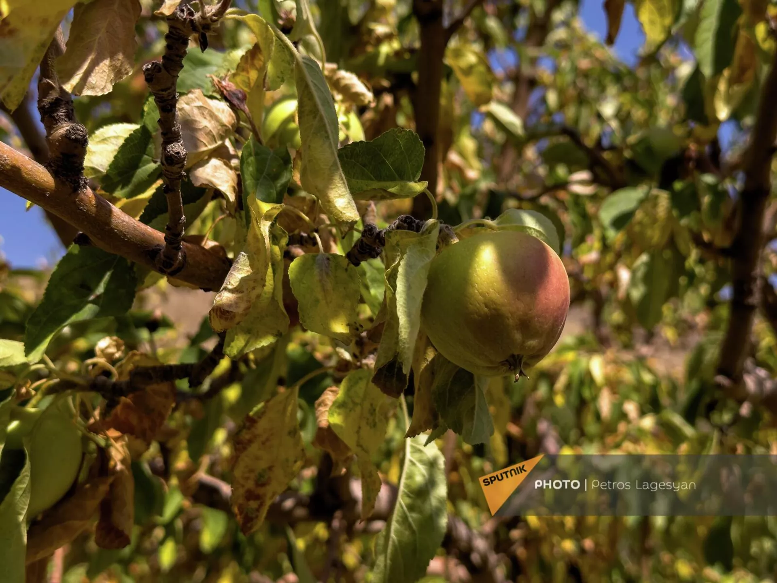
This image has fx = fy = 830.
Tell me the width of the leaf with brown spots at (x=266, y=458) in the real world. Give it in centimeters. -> 3.3 cm
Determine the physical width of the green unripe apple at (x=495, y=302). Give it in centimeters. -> 5.7 cm
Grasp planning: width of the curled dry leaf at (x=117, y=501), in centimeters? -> 1.6 cm
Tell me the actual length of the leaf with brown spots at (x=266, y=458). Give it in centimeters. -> 7.1 cm
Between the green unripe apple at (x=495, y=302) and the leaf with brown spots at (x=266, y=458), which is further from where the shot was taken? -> the leaf with brown spots
